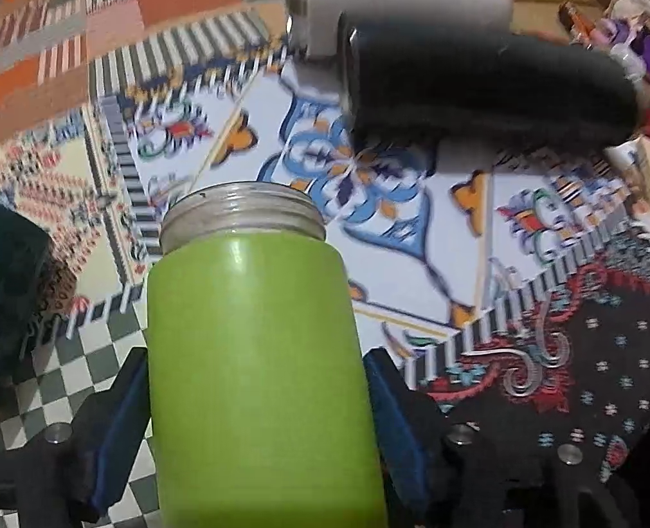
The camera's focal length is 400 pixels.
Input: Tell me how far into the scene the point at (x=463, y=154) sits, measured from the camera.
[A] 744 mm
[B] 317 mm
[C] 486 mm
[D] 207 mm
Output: D
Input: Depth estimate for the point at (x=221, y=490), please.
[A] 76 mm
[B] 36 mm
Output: A
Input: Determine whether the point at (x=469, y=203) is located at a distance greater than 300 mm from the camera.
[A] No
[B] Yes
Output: A
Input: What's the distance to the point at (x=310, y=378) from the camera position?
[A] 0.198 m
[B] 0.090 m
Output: B
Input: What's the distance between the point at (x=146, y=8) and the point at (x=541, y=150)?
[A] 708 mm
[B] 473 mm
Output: A
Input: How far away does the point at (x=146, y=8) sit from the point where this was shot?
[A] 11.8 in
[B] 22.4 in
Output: B
